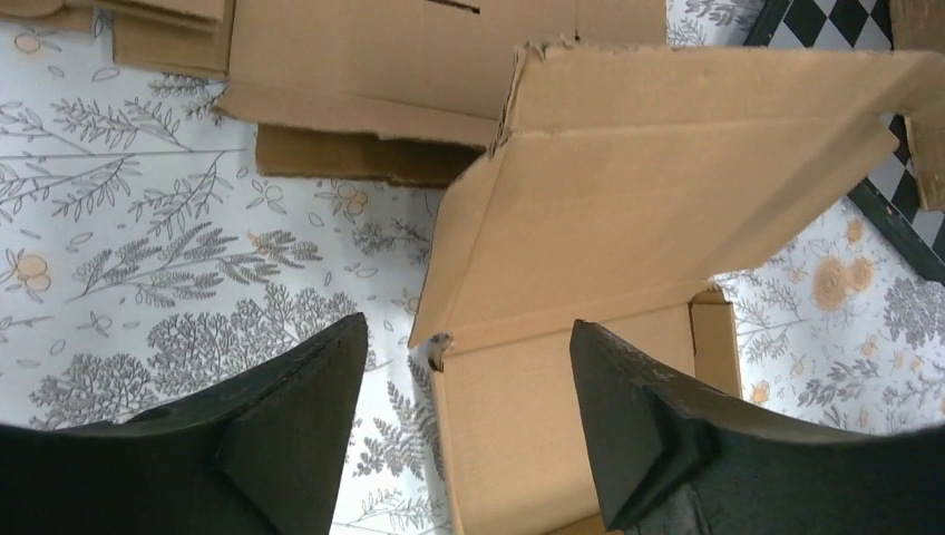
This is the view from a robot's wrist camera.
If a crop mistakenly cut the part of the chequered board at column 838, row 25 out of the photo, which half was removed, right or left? right
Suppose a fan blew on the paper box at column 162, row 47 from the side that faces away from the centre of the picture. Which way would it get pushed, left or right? right
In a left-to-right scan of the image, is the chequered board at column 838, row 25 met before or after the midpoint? after
